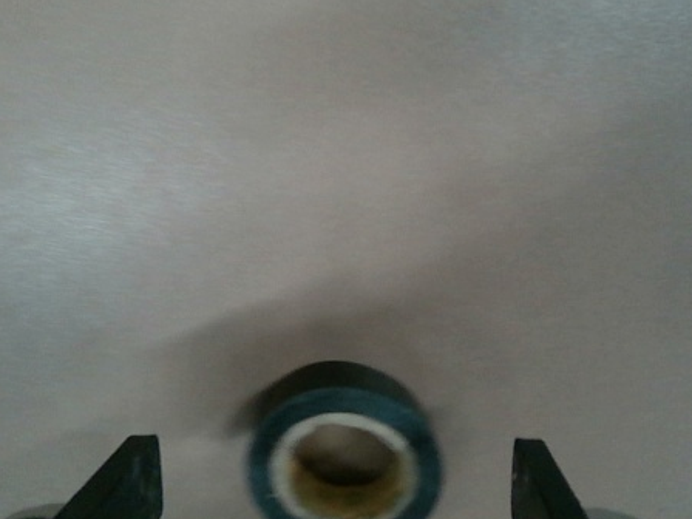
- For this image, determine the depth of pixel (366, 169).
a) 76 mm b) 162 mm
- b)
- For this image, determine the depth of pixel (476, 499).
a) 184 mm b) 277 mm
- a)
- For this image, determine the depth of pixel (407, 456).
a) 35 mm b) 96 mm c) 160 mm d) 58 mm
- c)
- For this image, determine the depth of pixel (50, 419).
a) 176 mm b) 370 mm
- a)
- For this image, determine the depth of pixel (48, 305).
a) 104 mm b) 169 mm
- b)
- For this image, determine the depth of pixel (576, 172).
a) 311 mm b) 163 mm
- b)
